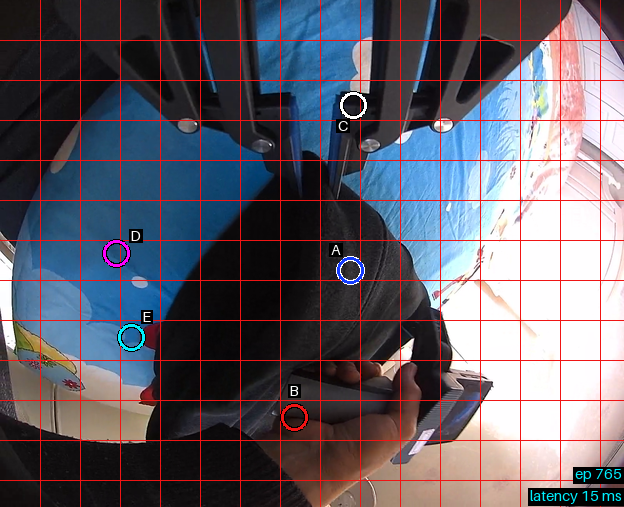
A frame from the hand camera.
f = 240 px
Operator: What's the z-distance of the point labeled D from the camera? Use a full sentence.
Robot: The z-distance from the camera to the point labeled D is 4.4 inches.
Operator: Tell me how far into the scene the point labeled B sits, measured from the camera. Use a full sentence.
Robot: Looking through the camera, the point labeled B is about 5.0 inches away.
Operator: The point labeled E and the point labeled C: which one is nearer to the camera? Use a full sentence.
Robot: Between the point labeled E and the point labeled C, the one that comes first in depth is the point labeled C.
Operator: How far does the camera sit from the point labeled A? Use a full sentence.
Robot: The distance between the lens and the point labeled A is 4.6 inches.
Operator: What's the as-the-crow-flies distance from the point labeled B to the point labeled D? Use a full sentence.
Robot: Taking depth into account, the point labeled B and the point labeled D are 6.0 inches apart.
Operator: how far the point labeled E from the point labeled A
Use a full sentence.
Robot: The distance separating the point labeled E and the point labeled A is roughly 7.3 inches.
